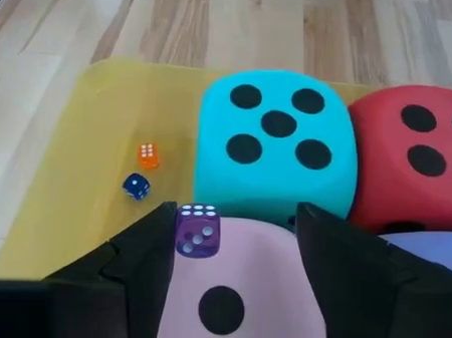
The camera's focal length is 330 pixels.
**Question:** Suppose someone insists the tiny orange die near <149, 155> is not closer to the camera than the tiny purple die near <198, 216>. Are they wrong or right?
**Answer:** right

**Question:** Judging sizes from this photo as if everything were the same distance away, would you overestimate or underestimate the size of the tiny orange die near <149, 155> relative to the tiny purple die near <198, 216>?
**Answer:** underestimate

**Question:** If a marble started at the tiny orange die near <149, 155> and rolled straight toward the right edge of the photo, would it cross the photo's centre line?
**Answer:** yes

